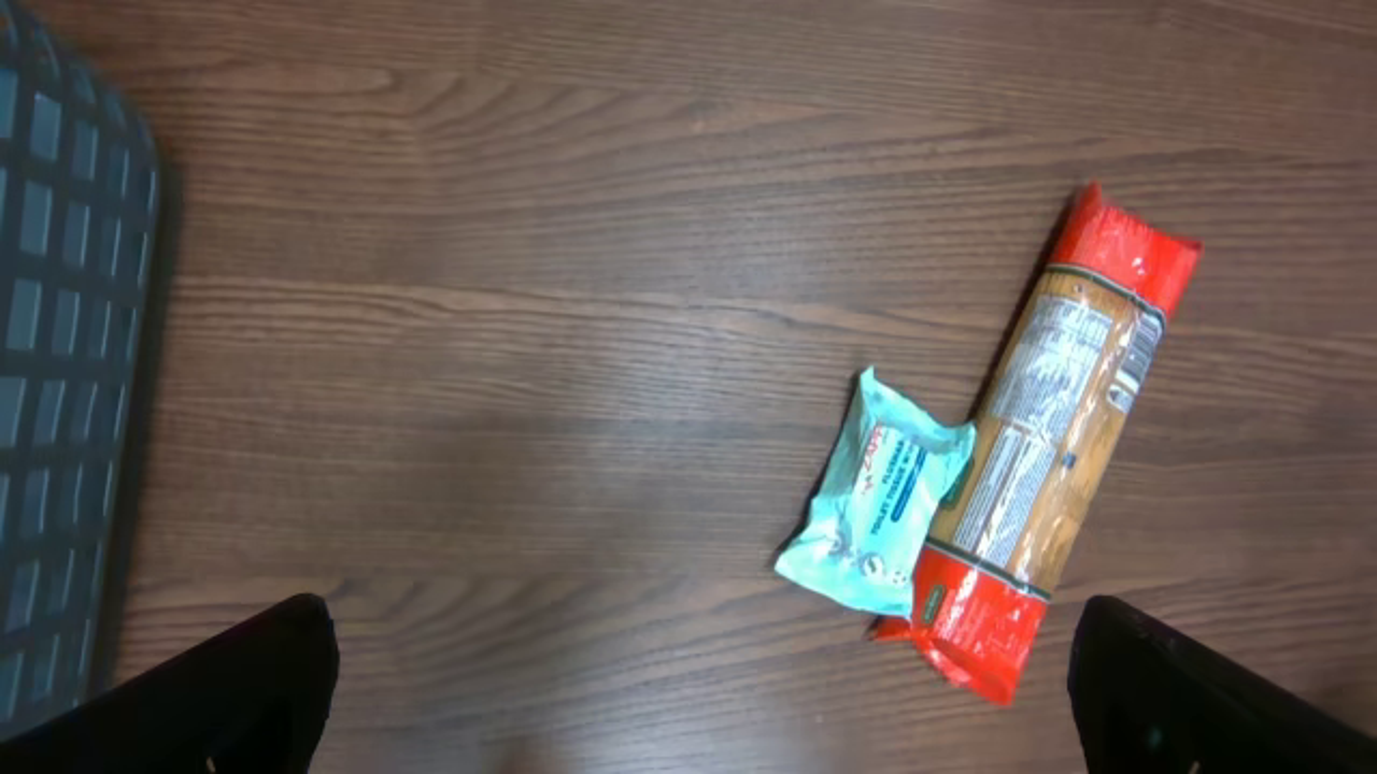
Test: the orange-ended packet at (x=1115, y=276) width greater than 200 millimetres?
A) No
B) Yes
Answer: A) No
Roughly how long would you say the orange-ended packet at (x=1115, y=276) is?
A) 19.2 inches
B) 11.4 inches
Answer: B) 11.4 inches
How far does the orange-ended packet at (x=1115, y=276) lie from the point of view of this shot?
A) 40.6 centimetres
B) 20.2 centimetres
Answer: A) 40.6 centimetres
